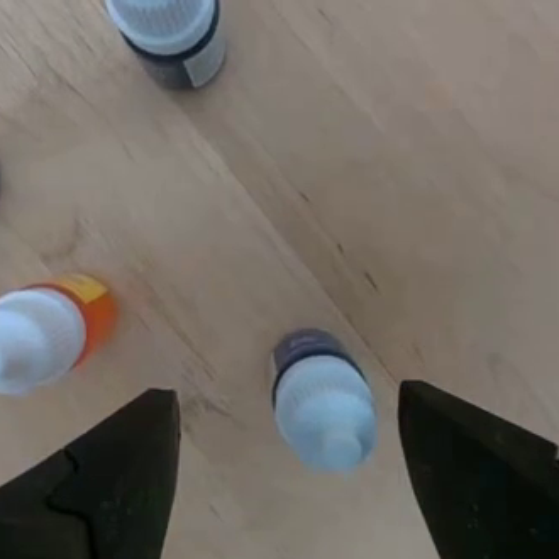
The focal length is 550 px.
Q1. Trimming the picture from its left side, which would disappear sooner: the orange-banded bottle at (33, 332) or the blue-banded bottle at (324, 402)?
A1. The orange-banded bottle

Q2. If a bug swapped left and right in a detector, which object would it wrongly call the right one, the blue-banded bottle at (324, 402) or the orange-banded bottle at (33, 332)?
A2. The orange-banded bottle

